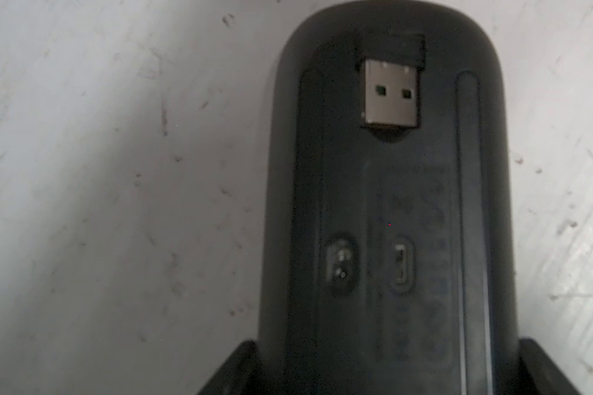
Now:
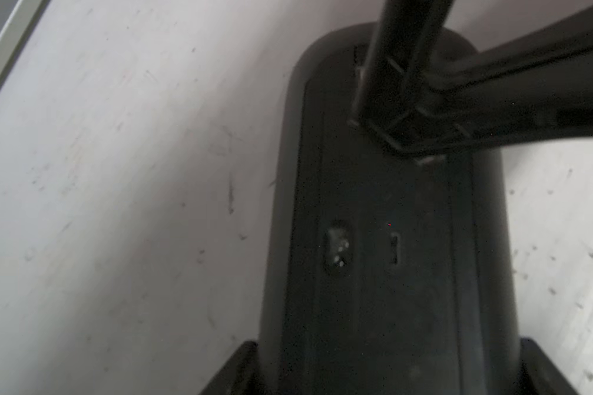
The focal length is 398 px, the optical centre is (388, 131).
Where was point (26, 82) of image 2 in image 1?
out of view
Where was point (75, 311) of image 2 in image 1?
[17, 237]
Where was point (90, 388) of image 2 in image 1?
[40, 308]
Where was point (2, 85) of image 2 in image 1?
out of view
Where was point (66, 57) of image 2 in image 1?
out of view
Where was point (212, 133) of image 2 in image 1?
[142, 56]
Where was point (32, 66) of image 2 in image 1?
out of view
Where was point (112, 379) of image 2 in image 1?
[59, 299]
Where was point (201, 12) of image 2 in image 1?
out of view
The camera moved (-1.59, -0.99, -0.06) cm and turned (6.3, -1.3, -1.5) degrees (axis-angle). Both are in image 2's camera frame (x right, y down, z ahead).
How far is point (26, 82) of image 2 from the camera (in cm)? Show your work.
Same point in image 1: out of view, so can't triangulate
Estimated depth ≈ 13.2 cm
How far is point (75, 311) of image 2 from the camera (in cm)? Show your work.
Same point in image 1: (17, 237)
Lens distortion: small, but non-square pixels can throw off triangulation
Estimated depth ≈ 11.6 cm
